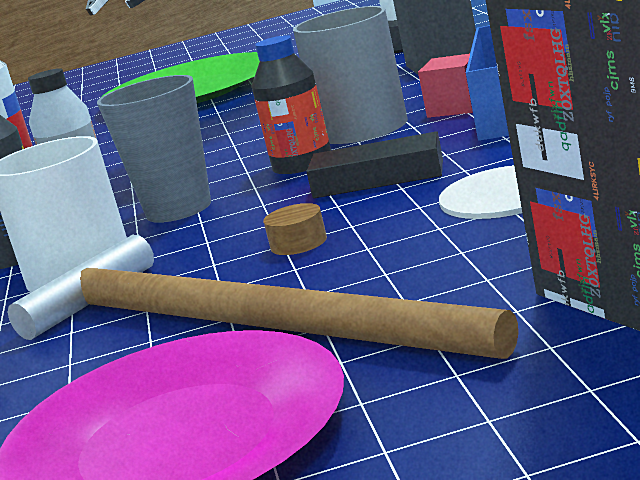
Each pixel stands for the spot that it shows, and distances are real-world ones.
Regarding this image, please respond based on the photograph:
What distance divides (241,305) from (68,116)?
1.199 ft

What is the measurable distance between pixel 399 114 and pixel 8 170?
350 millimetres

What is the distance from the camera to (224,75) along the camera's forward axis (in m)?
1.388

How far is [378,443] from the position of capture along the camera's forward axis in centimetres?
53.8

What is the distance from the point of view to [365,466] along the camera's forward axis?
52.2cm

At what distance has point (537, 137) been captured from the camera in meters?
0.593

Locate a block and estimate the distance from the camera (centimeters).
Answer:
(445,86), 101.4 centimeters

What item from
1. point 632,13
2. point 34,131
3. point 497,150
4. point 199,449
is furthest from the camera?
point 34,131

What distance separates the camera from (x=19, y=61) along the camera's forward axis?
5.024 m

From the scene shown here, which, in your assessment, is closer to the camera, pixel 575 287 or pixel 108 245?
pixel 575 287

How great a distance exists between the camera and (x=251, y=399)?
1.962 feet

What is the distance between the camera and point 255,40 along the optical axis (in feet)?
5.193

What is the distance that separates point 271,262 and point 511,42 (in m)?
0.267

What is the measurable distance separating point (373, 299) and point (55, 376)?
0.667 ft

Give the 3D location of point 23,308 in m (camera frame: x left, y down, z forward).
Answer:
(0.190, 0.044, 0.742)

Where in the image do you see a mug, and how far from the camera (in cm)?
[58,207], 80.0 cm

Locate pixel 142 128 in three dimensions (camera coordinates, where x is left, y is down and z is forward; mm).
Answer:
(136, -85, 883)

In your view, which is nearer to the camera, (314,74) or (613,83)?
(613,83)

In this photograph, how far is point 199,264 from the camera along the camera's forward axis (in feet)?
2.670
